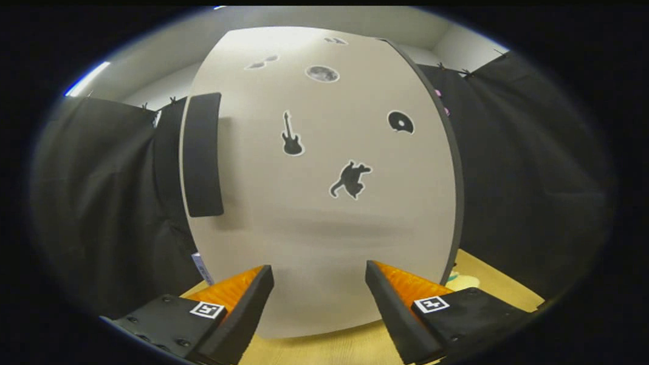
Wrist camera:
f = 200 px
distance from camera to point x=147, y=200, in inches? 33.3 inches
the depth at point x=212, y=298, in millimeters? 85 millimeters
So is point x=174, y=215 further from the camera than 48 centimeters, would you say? yep
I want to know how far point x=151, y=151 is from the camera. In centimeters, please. 94.8 centimeters
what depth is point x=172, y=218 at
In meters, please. 0.900 meters
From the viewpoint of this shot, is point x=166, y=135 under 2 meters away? yep
